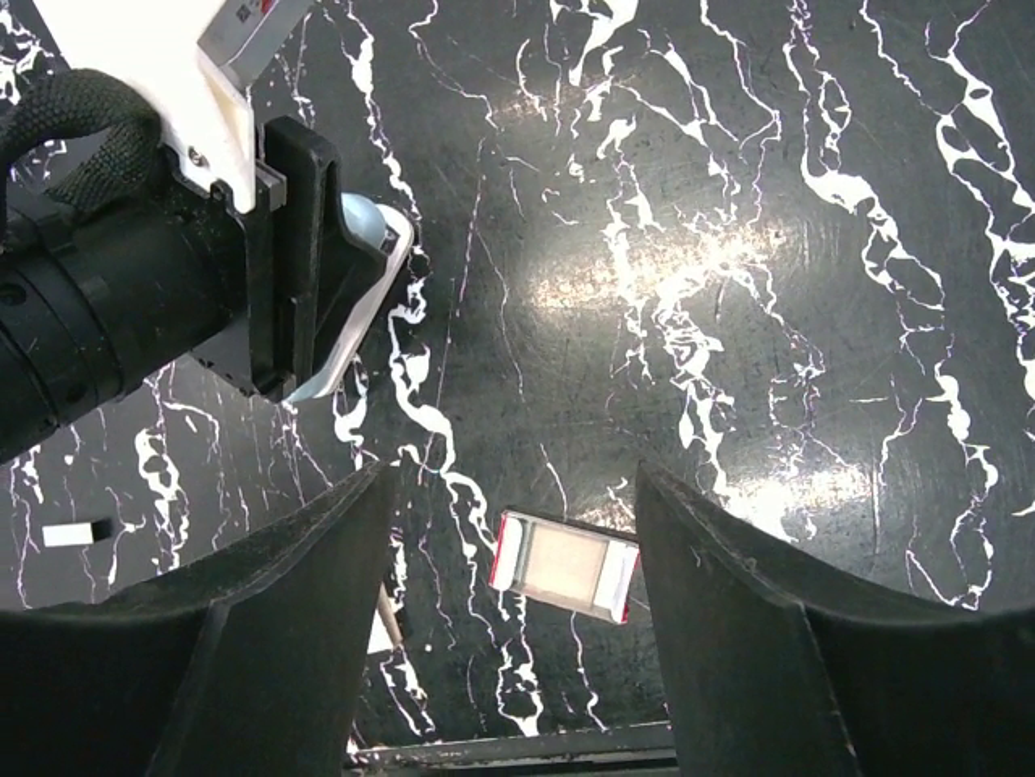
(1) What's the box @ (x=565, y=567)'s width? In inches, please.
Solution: 1.7 in.
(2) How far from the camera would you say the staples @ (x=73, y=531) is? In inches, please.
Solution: 14.8 in.
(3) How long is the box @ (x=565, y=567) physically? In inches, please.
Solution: 2.6 in.
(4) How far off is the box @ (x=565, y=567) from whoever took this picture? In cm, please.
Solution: 31.5 cm.
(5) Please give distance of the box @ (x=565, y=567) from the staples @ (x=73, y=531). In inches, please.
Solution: 11.7 in.
